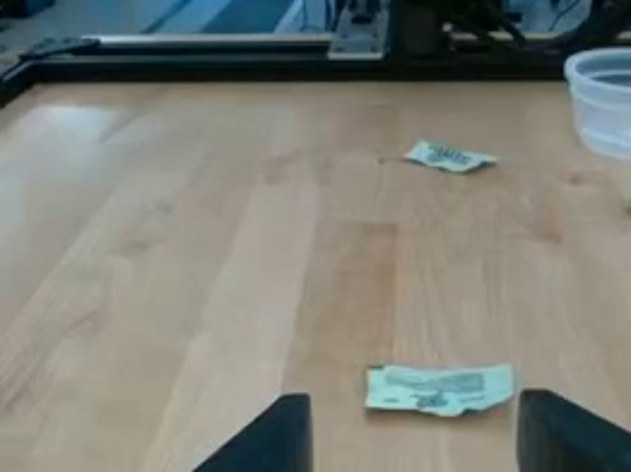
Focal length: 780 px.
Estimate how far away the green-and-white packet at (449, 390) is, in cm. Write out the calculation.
Real size: about 6.0 cm
Endpoints: (367, 392), (511, 389)
Size in pixels = sqrt((511 - 367)^2 + (392 - 389)^2) = 144 px
Distance = focal length * real size / size in pixels = 780 * 6.0 / 144 = 32.5 cm
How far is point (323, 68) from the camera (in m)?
0.710
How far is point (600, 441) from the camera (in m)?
0.087
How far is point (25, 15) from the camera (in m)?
5.033
